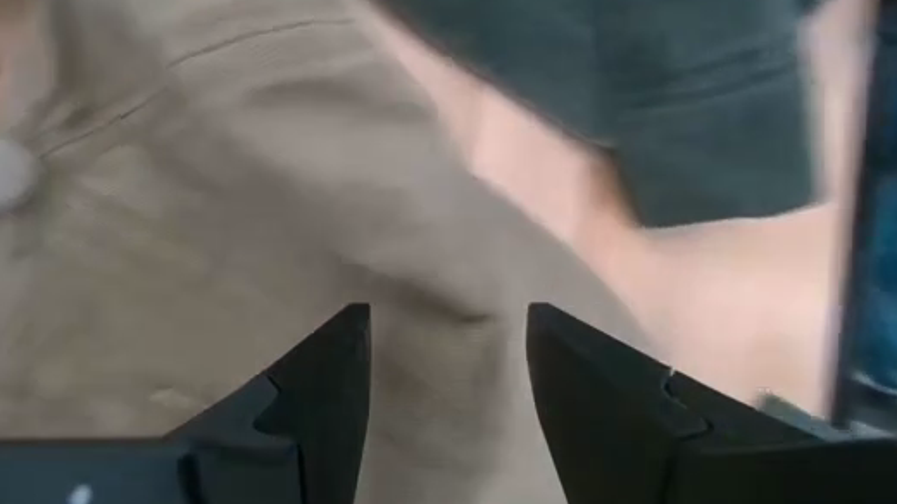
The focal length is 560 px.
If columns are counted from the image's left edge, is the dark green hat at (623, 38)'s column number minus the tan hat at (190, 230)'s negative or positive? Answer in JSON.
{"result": "positive"}

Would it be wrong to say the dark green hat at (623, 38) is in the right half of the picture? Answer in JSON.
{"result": "no"}

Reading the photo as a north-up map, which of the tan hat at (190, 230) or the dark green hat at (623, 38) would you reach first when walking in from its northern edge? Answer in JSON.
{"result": "the dark green hat"}

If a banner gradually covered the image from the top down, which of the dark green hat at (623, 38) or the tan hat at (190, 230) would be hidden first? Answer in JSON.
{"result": "the dark green hat"}

